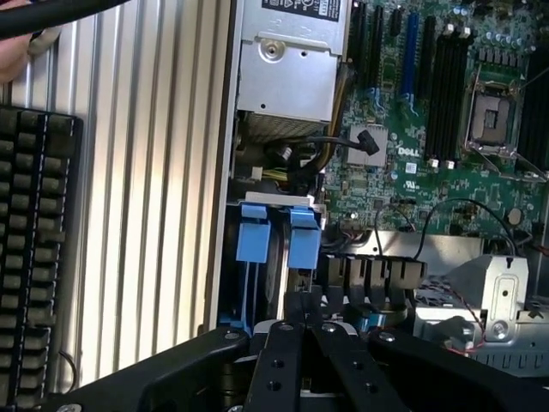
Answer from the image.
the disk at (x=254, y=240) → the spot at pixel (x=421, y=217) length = 0.256 metres
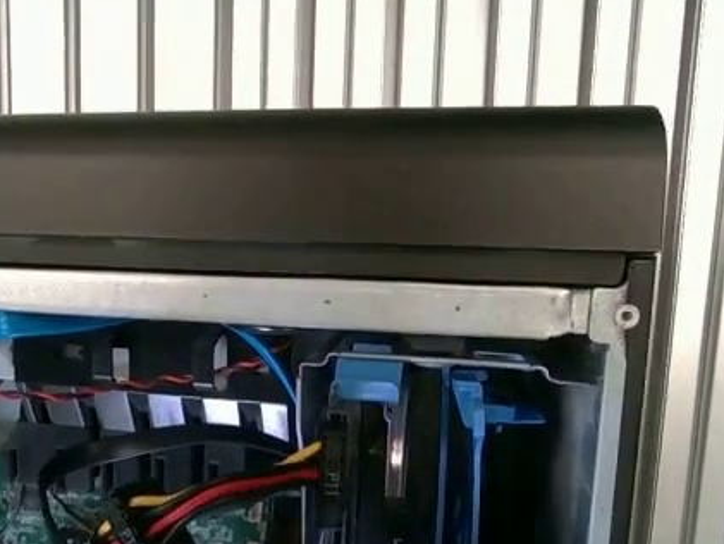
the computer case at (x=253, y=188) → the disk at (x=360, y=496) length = 0.083 metres
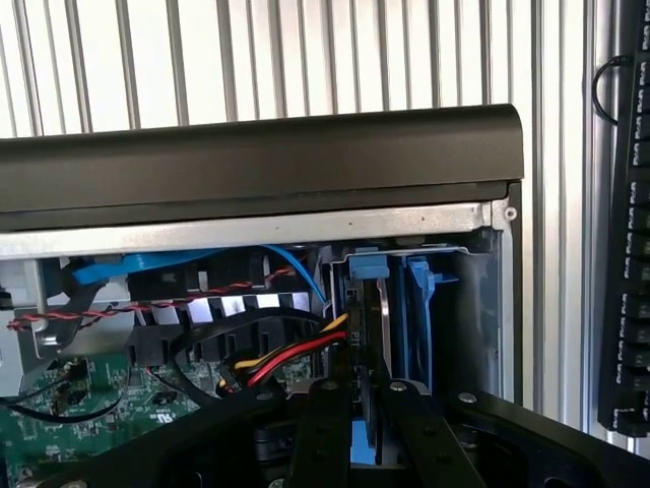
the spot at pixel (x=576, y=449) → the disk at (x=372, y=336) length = 0.108 metres
